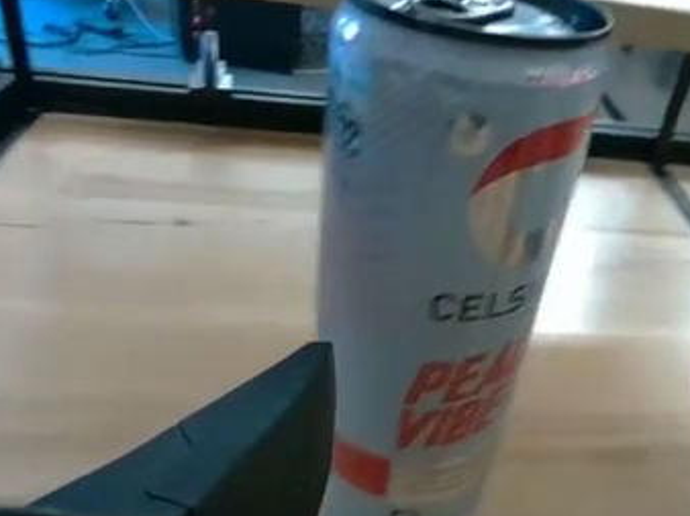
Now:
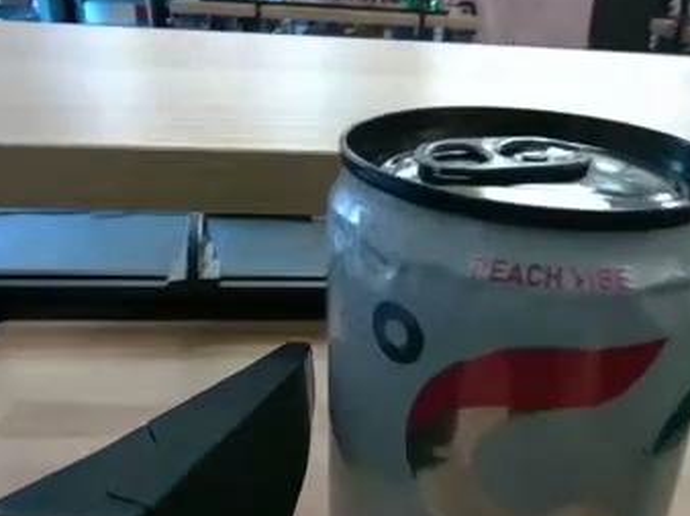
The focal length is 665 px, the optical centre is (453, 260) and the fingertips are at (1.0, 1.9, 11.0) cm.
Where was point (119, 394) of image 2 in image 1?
[151, 174]
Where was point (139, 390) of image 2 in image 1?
[167, 172]
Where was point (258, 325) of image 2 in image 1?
[257, 132]
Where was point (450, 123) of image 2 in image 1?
out of view
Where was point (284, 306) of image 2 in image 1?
[278, 121]
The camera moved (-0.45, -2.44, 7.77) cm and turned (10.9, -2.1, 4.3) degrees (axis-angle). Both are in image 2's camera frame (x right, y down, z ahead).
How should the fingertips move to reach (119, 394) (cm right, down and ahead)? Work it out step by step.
Match in image 1: (151, 174)
Lens distortion: small
With the camera's turn undone = (151, 174) rotated by (-10.9, 2.1, -4.3) degrees = (180, 323)
Disparity in y = 323 - 394 = -71 px
Pixels from centre = 323 - 260 = 63 px
Depth = (focal length * move down - pixels from centre * move ahead) / disparity = (665 * (-2.44) - 63 * 7.77) / (-71) = (-1622.6 - 489.51) / (-71) = -2112.11 / (-71) = 29.7 cm
Right of the camera ~ -15.1 cm
Down from the camera ~ 6.1 cm
From the fingertips = (right, down, depth) - fingertips = (-15.1, 6.1, 29.7) - (1.0, 1.9, 11.0) = (-16.1, 4.2, 18.7) cm
Between the fingers? no
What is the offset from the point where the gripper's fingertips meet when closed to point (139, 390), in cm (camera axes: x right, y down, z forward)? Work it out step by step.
Match in image 1: (167, 172)
Lens distortion: small
With the camera's turn undone = (167, 172) rotated by (-10.9, 2.1, -4.3) degrees = (196, 320)
Disparity in y = 320 - 390 = -70 px
Pixels from centre = 320 - 260 = 60 px
Depth = (focal length * move down - pixels from centre * move ahead) / disparity = (665 * (-2.44) - 60 * 7.77) / (-70) = (-1622.6 - 466.2) / (-70) = -2088.8 / (-70) = 29.8 cm
Right of the camera = (x - centre x) * depth / focal length = (139 - 453) * 29.8 / 665 = -14.1 cm
Down from the camera = (y - centre y) * depth / focal length = (390 - 260) * 29.8 / 665 = 5.8 cm
From the fingertips = (right, down, depth) - fingertips = (-14.1, 5.8, 29.8) - (1.0, 1.9, 11.0) = (-15.1, 3.9, 18.8) cm
Between the fingers? no
